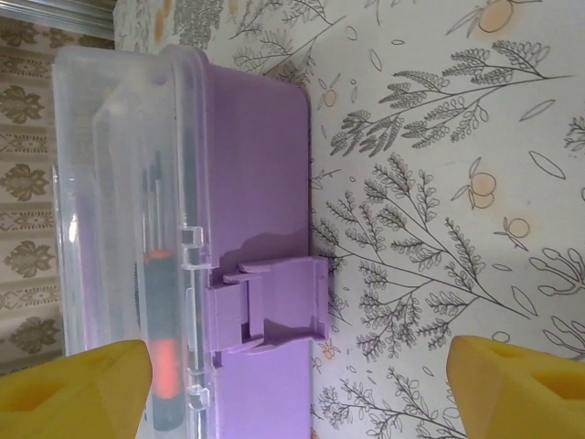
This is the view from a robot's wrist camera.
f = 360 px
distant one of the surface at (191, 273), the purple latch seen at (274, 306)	the purple latch seen at (274, 306)
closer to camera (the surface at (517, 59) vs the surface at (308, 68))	the surface at (517, 59)
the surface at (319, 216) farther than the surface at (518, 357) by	13.7 cm
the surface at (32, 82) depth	65.7 cm
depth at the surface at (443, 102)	14.5 cm
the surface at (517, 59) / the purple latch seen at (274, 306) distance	14.5 cm
